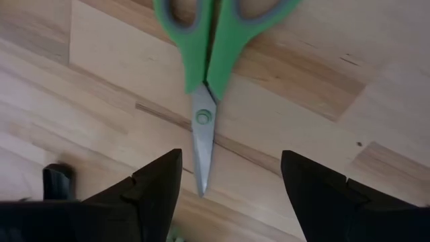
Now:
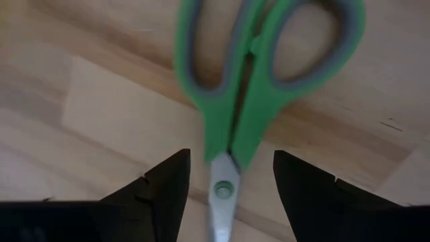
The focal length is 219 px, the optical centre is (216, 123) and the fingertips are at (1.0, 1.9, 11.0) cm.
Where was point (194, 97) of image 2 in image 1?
[173, 35]
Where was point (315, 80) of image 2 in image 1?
[274, 16]
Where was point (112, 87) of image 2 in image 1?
[106, 27]
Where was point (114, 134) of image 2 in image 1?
[111, 69]
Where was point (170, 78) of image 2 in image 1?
[153, 19]
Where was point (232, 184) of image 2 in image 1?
[210, 112]
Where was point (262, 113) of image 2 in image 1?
[230, 48]
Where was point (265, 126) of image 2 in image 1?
[234, 60]
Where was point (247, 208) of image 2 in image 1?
[225, 135]
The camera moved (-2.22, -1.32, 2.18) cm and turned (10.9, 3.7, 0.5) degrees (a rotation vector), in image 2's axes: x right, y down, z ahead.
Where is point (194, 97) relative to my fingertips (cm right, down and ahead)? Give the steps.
In image 1: (173, 35)
Lens distortion: small
Corrected for the turn = (173, 35) rotated by (-10.9, -3.7, -0.5) degrees = (160, 80)
Disparity in x = 160 - 194 = -34 px
Pixels from centre = 160 - 216 = -56 px
Depth = (focal length · move right - pixels from centre · move ahead) / disparity = (219 · (-2.22) - (-56) · 2.18) / (-34) = (-486.18 - (-122.08)) / (-34) = -364.1 / (-34) = 10.7 cm
Right of the camera = (x - centre x) · depth / focal length = (194 - 216) · 10.7 / 219 = -1.1 cm
Down from the camera = (y - centre y) · depth / focal length = (97 - 123) · 10.7 / 219 = -1.3 cm
Offset = (right, down, depth) - fingertips = (-1.1, -1.3, 10.7) - (1.0, 1.9, 11.0) = (-2.1, -3.2, -0.3) cm
Between the fingers? no
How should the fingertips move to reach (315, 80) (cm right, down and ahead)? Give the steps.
In image 1: (274, 16)
Lens distortion: small
Corrected for the turn = (274, 16) rotated by (-10.9, -3.7, -0.5) degrees = (255, 64)
Disparity in x = 255 - 315 = -60 px
Pixels from centre = 255 - 216 = 39 px
Depth = (focal length · move right - pixels from centre · move ahead) / disparity = (219 · (-2.22) - 39 · 2.18) / (-60) = (-486.18 - 85.02) / (-60) = -571.2 / (-60) = 9.5 cm
Right of the camera = (x - centre x) · depth / focal length = (315 - 216) · 9.5 / 219 = 4.3 cm
Down from the camera = (y - centre y) · depth / focal length = (80 - 123) · 9.5 / 219 = -1.9 cm
Offset = (right, down, depth) - fingertips = (4.3, -1.9, 9.5) - (1.0, 1.9, 11.0) = (3.3, -3.8, -1.5) cm
Between the fingers? no
